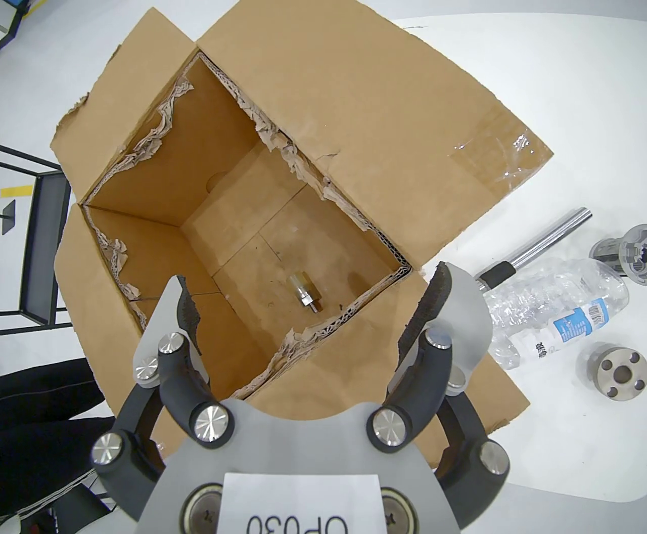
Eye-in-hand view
**Question:** Give me the depth of the spot at (99, 186).
**Answer:** Close to 28.1 cm.

**Question:** What's the camera depth reading for the metal fitting at (304, 296)?
**Answer:** The depth is 32.6 cm.

**Question:** How far is the spot at (172, 270) from where the picture was taken?
**Answer:** Maybe 34.4 cm.

**Question:** Looking from the camera, how much further away is the spot at (411, 7) than the spot at (429, 38)?
**Answer:** Close to 60.7 cm.

**Question:** How far is the spot at (105, 210) from where the picture was taken?
**Answer:** 31.4 cm or so.

**Question:** Measure the straight-line distance from the spot at (429, 38) to the metal fitting at (304, 296).
**Answer:** My estimate is 41.1 cm.

**Question:** camera distance: the spot at (367, 250) less than the spot at (333, 68)?
**Answer:** no

**Question:** Between the spot at (105, 210) and the spot at (172, 270), what's the distance?
**Answer:** The distance is about 11.5 cm.

